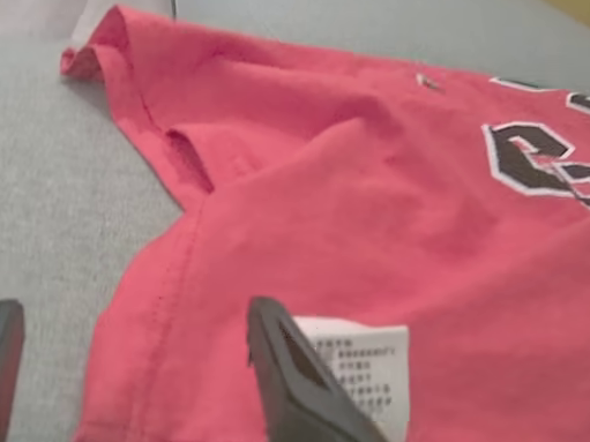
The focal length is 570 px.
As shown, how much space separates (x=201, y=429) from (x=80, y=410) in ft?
0.10

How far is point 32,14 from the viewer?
147.5cm

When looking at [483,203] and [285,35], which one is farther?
[285,35]

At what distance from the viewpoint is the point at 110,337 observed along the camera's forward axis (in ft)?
0.43

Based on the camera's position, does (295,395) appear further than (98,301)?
No

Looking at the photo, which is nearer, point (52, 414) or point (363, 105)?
point (52, 414)

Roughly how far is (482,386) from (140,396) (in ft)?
0.30

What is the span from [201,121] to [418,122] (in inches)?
3.37

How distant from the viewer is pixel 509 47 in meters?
0.69

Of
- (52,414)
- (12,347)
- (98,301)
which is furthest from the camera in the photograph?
(98,301)

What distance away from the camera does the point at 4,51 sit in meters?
0.30

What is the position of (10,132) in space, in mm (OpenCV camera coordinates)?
(-119, -40, 224)

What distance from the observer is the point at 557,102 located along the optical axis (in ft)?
1.08

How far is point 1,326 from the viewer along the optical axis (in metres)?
0.08

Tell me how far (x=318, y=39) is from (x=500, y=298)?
46.2cm

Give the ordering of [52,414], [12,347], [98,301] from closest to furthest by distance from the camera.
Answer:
[12,347], [52,414], [98,301]

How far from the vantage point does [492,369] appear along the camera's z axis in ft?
0.55

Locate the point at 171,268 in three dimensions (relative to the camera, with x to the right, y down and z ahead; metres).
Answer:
(-0.033, 0.013, 0.151)

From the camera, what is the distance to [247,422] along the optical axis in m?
0.13

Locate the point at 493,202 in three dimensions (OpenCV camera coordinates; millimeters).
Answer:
(69, -6, 233)

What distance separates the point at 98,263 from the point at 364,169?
100 mm

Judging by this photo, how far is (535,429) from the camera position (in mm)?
163

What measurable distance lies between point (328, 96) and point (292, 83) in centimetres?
1.6
